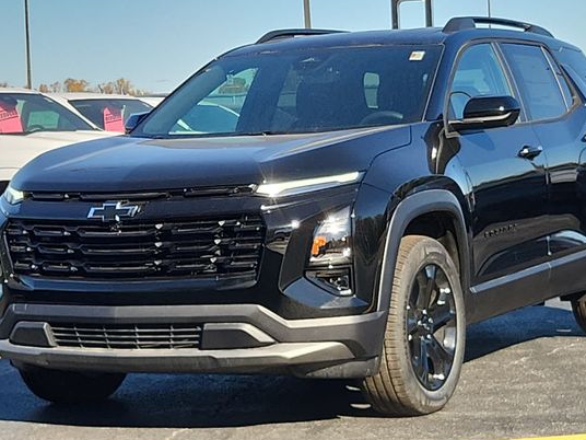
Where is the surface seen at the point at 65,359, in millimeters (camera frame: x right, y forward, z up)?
(-957, 4730, -585)

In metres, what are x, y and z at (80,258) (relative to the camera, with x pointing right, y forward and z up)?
(-0.89, 4.70, -0.16)

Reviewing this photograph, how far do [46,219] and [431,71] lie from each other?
2121 mm

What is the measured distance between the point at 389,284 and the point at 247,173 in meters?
0.77

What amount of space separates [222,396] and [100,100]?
9149 mm

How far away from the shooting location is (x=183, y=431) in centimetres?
503

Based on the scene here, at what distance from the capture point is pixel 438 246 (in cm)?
516

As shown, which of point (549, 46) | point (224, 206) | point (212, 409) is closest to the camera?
point (224, 206)

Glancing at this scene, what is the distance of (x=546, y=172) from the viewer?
6.05 metres

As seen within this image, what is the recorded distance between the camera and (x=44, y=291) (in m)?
4.75

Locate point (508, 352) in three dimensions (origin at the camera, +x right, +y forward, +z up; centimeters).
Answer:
(128, 663, -79)

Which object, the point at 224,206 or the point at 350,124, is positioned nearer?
the point at 224,206

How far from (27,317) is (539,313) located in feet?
14.2

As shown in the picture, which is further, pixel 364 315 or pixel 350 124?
pixel 350 124

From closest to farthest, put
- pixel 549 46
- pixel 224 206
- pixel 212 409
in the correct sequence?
pixel 224 206 → pixel 212 409 → pixel 549 46

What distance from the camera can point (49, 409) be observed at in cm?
559

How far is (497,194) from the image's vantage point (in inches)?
221

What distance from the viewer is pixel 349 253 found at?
4520 mm

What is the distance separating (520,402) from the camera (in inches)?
210

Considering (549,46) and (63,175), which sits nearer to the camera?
(63,175)

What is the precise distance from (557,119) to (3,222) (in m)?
3.22

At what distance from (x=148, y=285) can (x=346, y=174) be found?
92 cm

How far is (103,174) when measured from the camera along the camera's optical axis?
15.7 feet
